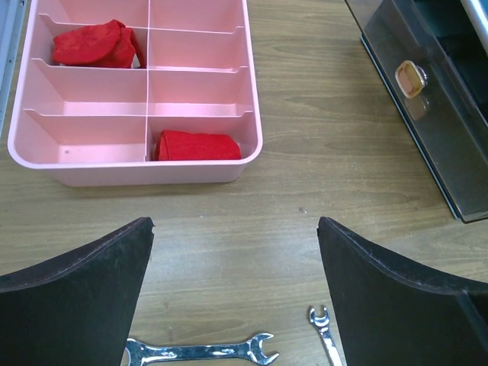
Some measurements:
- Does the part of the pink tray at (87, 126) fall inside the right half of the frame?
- No.
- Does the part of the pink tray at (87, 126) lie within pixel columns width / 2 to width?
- No.
